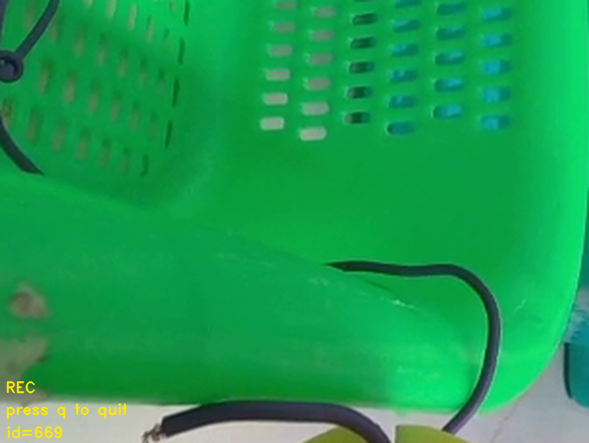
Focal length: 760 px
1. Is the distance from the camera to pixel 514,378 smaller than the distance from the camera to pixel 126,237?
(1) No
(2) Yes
(1)
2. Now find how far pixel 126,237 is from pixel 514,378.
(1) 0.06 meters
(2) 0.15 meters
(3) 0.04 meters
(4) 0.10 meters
(4)
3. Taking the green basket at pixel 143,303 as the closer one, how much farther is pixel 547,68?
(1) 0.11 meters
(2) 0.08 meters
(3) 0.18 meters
(1)
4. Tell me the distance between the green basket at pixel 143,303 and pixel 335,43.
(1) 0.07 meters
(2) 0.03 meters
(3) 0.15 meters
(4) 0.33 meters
(3)
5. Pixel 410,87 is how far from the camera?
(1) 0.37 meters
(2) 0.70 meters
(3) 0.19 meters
(3)
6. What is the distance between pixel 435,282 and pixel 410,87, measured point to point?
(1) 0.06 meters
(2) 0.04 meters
(1)
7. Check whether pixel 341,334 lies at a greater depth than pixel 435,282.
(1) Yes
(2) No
(2)
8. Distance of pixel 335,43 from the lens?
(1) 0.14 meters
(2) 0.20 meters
(2)
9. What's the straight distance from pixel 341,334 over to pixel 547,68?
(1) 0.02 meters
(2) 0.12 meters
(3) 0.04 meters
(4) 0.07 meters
(2)
